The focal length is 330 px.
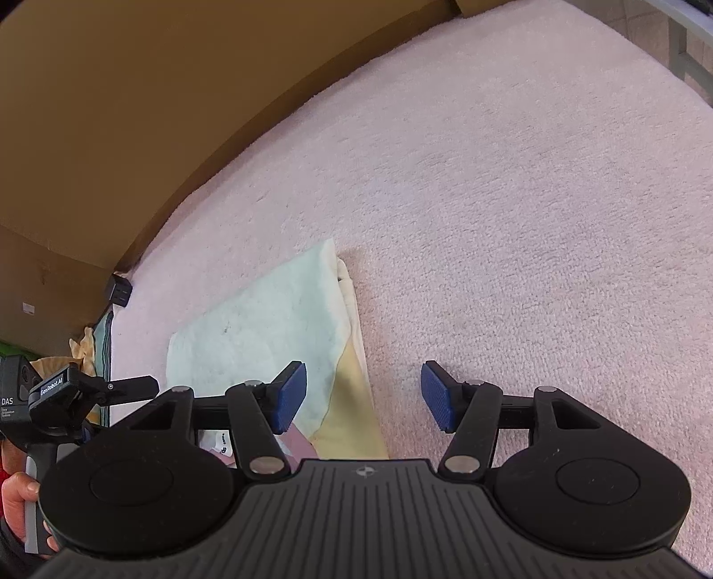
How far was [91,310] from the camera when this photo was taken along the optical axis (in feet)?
1.806

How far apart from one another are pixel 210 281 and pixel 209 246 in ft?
0.141

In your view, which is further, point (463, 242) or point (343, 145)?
point (343, 145)

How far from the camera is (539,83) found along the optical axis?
167mm

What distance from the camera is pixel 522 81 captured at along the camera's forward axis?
0.568 ft

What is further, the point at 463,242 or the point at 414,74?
the point at 414,74

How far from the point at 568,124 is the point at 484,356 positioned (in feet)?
0.476

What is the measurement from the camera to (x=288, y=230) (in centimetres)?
24.4

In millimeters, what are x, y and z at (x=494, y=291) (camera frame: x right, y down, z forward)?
(63, -2, 154)

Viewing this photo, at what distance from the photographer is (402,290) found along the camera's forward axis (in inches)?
7.16

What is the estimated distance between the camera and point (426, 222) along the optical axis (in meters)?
0.186

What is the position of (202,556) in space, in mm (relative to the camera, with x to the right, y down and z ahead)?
(-24, 39, 33)

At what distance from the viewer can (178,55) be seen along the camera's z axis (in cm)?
19.4

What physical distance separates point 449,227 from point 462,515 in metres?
0.155

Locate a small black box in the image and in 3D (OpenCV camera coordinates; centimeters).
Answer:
(119,290), at (-38.6, -1.0, 41.8)

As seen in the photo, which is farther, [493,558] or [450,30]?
[450,30]

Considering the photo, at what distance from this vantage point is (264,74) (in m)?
0.247

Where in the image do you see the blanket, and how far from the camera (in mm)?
(535, 223), 150 mm

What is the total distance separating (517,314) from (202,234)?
31.5 centimetres
